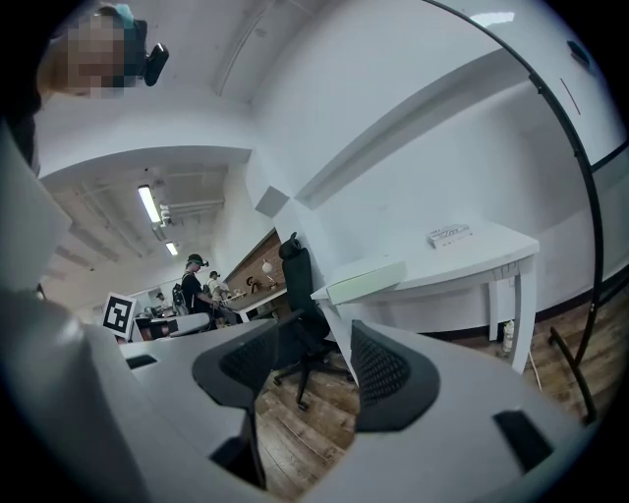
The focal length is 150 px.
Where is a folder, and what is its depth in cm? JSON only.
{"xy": [366, 282], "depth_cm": 41.9}
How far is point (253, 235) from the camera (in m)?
2.161
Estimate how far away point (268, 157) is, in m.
1.273
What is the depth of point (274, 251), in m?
1.986
